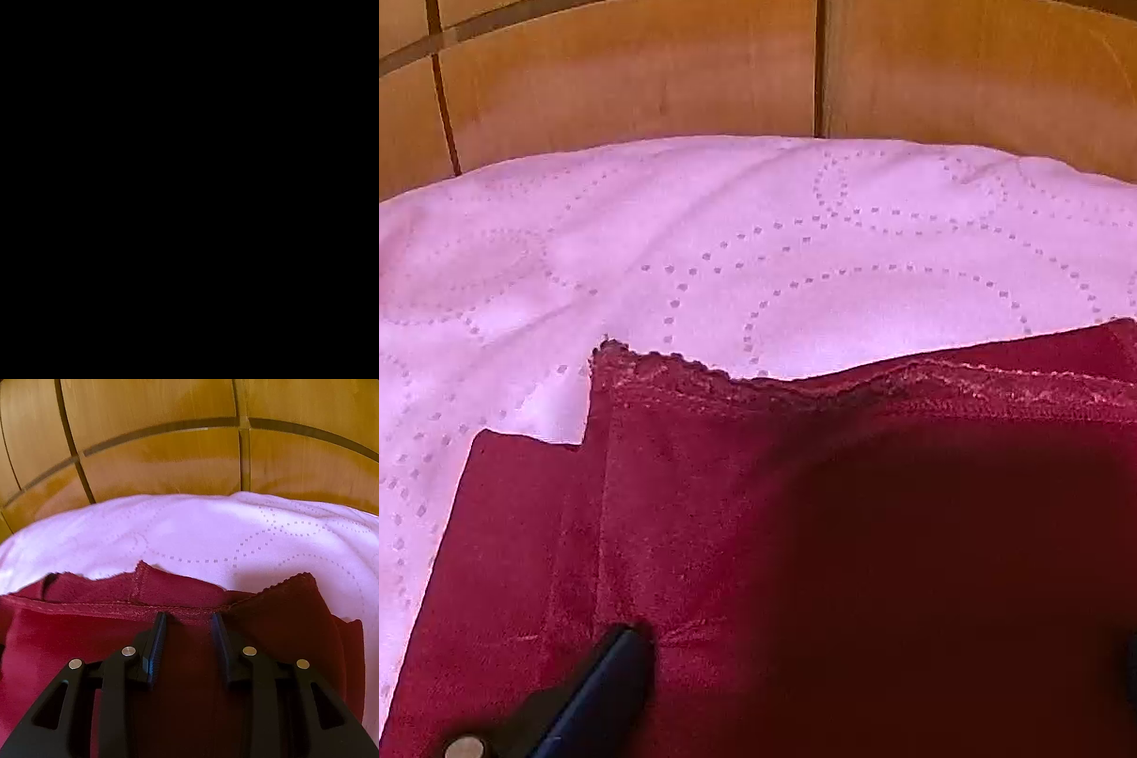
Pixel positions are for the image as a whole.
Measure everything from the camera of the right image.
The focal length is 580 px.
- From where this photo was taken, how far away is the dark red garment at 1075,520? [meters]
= 0.11
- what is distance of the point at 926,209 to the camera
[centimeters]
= 26
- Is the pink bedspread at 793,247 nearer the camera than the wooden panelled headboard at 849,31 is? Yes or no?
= Yes
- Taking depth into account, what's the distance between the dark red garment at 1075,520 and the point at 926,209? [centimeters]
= 19
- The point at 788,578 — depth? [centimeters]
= 11
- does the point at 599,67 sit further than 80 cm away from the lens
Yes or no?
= No
